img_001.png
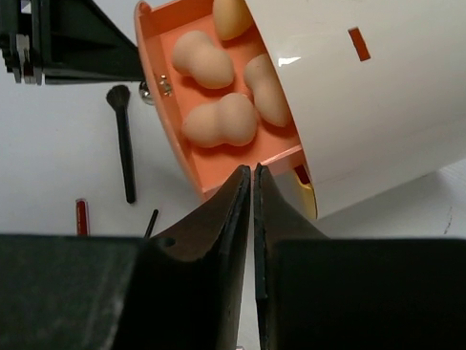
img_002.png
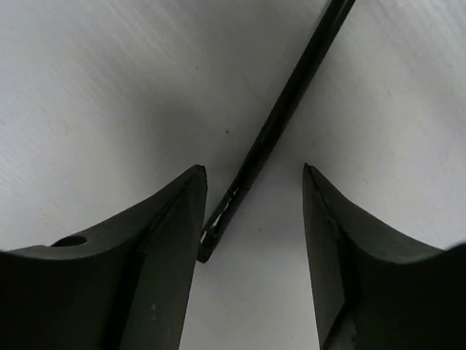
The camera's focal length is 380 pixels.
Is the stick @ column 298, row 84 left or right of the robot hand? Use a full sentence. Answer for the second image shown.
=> To bring the tool in line with the stick @ column 298, row 84, nudge it right.
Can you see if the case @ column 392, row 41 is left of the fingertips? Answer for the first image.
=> no
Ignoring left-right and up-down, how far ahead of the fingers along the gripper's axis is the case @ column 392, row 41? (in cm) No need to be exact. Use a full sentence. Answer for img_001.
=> Counting only the direction the gripper points, the case @ column 392, row 41 is ahead of the jaw tips by 12 centimetres.
